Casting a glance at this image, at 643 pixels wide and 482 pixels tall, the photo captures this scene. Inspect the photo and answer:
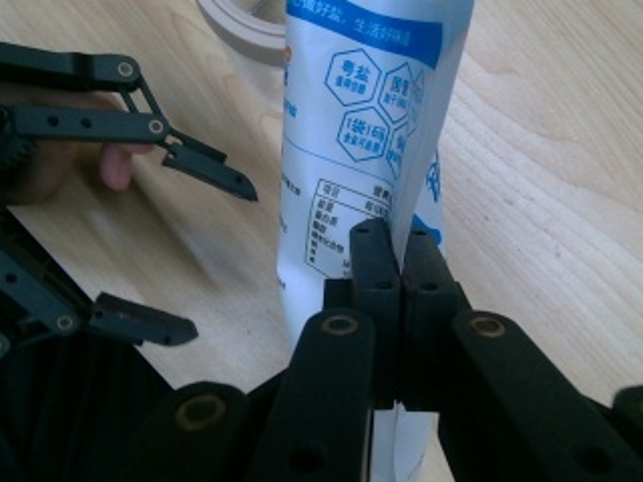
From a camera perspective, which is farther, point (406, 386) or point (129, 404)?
point (129, 404)

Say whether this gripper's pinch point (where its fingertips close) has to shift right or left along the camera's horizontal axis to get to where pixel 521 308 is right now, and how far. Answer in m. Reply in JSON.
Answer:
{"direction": "right", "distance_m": 0.100}

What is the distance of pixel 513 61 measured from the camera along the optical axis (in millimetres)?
247

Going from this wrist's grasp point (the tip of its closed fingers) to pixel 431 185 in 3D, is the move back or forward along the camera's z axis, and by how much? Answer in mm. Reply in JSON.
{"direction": "forward", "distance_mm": 23}

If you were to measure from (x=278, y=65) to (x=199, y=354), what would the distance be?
0.16 m

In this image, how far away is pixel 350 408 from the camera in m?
0.06

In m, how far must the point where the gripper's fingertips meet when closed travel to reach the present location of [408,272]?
0.03

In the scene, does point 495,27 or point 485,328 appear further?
point 495,27

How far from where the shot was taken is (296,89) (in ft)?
0.40

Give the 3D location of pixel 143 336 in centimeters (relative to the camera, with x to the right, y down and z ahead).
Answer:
(-7.0, 3.8, 17.8)

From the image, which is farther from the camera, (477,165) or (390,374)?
(477,165)

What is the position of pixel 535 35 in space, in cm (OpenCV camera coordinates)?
(12.6, -12.1, 24.7)

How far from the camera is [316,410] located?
0.06 metres

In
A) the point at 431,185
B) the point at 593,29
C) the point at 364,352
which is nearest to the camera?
the point at 364,352

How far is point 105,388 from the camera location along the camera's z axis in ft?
0.90

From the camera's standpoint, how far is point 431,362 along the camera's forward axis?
0.265 ft

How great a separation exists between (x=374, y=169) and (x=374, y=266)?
0.04m

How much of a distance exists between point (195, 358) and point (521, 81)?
245mm

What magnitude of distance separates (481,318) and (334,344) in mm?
26

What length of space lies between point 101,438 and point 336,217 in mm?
238

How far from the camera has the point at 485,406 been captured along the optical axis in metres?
0.06

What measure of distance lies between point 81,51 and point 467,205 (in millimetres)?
234

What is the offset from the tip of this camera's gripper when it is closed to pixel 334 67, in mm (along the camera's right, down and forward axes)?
(-13, -52, 2)

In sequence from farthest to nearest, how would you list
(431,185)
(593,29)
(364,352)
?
(593,29), (431,185), (364,352)

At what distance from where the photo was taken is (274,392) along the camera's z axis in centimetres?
6.9

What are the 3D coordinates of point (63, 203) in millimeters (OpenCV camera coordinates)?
(-143, -21, 251)

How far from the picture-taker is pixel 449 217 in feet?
0.81
